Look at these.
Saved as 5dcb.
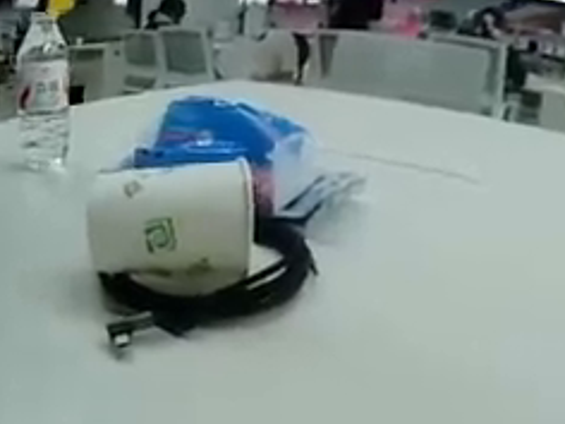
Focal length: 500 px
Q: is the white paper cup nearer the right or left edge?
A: left
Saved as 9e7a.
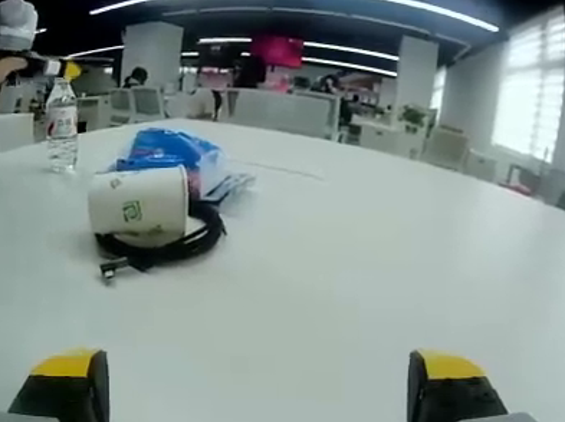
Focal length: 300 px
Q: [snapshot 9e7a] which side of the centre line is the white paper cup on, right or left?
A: left
